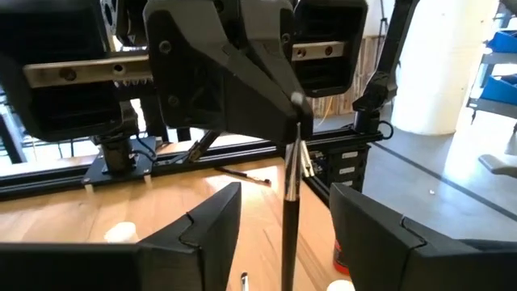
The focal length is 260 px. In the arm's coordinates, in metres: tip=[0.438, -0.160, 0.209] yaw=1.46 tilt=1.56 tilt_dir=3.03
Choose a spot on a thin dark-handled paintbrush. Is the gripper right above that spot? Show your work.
Thin dark-handled paintbrush: pixel (288, 213)
Going straight down, the gripper lands at: (285, 193)
Gap right in the picture ~ 0.000 m
Gap up in the picture ~ -0.013 m
Picture right, in the arm's axes = (cos(yaw), sin(yaw)) = (cos(1.46), sin(1.46)) = (0.111, 0.994)
Picture up, in the arm's axes = (-sin(yaw), cos(yaw)) = (-0.994, 0.111)
Move = gap right * picture right + gap up * picture up = 0.000 * (0.111, 0.994) + (-0.013) * (-0.994, 0.111) = (0.013, -0.001) m
New position = tip + move = (0.438, -0.160) + (0.013, -0.001) = (0.451, -0.161) m
Distance to move = sqrt(0.013**2 + (-0.001)**2) = 0.013 m
Lined up (within 0.02 m)? 0.013 < 0.02, so yes
